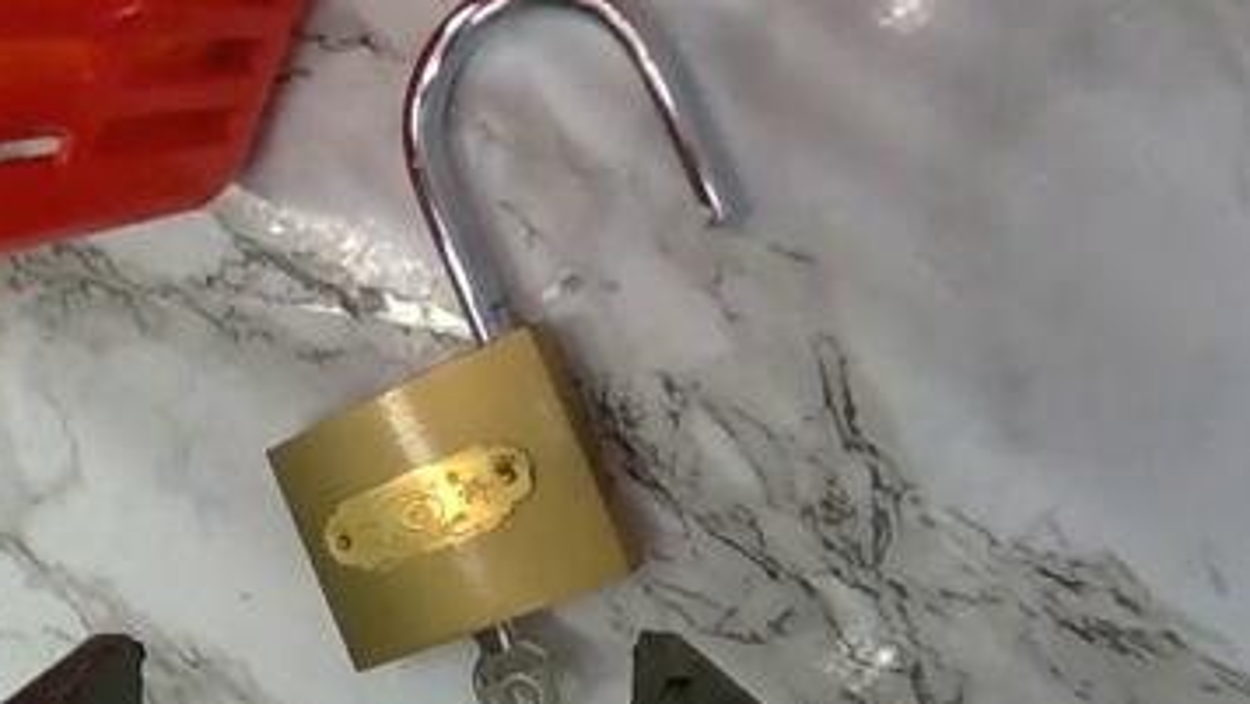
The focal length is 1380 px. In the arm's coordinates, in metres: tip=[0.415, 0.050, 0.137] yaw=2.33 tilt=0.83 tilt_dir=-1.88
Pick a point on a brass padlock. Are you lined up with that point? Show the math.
Brass padlock: at (449, 502)
Going straight down, the gripper lands at: (716, 490)
Error right in the image ≈ -0.047 m
Error up in the image ≈ -0.003 m
Image right, in the arm's axes = (cos(yaw), sin(yaw)) = (cos(2.33), sin(2.33)) = (-0.688, 0.725)
Image up, in the arm's axes = (-sin(yaw), cos(yaw)) = (-0.725, -0.688)
Move = error right × image right + error up × image up = -0.047 × (-0.688, 0.725) + (-0.003) × (-0.725, -0.688) = (0.035, -0.032) m
New position = tip + move = (0.415, 0.050) + (0.035, -0.032) = (0.450, 0.018) m
Length of the move = √(0.035² + (-0.032)²) = 0.047 m
Lined up (within 0.02 m)? 0.047 ≥ 0.02, so no
